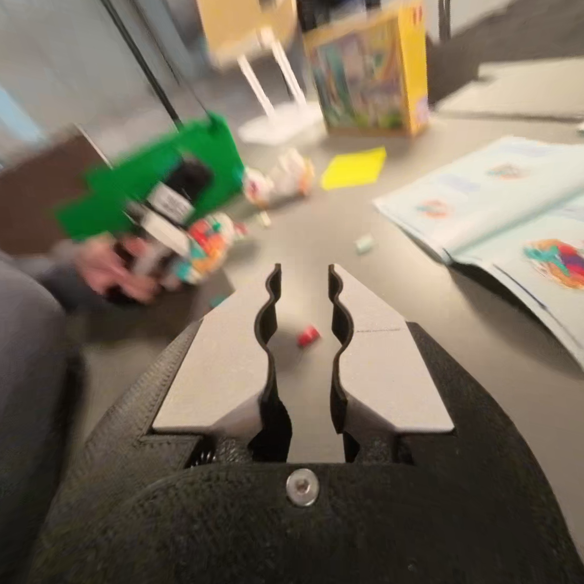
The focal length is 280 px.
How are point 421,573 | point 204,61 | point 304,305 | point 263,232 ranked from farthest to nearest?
point 204,61, point 263,232, point 304,305, point 421,573

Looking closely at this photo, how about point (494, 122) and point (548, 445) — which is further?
point (494, 122)

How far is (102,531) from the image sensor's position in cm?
4.7

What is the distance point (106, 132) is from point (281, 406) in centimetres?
308.7

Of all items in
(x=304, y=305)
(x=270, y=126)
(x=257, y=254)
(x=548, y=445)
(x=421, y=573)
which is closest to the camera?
(x=421, y=573)

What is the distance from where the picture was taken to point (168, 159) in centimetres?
42.2

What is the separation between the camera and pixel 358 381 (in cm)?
7.4

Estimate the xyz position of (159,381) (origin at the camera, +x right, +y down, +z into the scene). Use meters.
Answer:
(-0.035, 0.024, 0.077)

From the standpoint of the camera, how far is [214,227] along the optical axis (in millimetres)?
231

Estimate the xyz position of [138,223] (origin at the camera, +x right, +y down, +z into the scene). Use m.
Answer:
(-0.147, -0.066, 0.277)

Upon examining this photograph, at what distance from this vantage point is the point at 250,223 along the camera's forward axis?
0.402 metres

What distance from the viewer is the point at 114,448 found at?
0.062m

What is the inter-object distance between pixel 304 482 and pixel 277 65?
337.4cm

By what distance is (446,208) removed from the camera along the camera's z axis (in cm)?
26.5

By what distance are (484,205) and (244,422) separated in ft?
0.918

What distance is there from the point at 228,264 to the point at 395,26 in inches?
13.64

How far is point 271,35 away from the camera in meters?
0.524

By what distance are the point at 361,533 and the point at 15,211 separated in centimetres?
318.0

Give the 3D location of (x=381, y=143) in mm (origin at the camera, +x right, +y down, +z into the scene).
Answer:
(138, -228, 425)

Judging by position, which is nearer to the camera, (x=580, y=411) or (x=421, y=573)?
(x=421, y=573)

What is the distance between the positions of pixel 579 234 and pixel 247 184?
0.357m

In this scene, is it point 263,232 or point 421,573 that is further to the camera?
point 263,232

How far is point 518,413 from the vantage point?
5.64 inches
